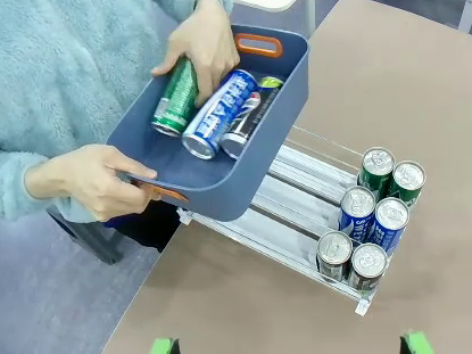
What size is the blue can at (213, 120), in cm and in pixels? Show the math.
Physical size ≈ 14.3 cm
Edge pixels: (192, 154), (247, 71)
Size in the image = √((247 - 192)² + (154 - 71)²) = 100 px
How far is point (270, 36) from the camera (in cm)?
56.1
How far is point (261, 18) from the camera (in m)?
2.232
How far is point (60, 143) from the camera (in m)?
0.556
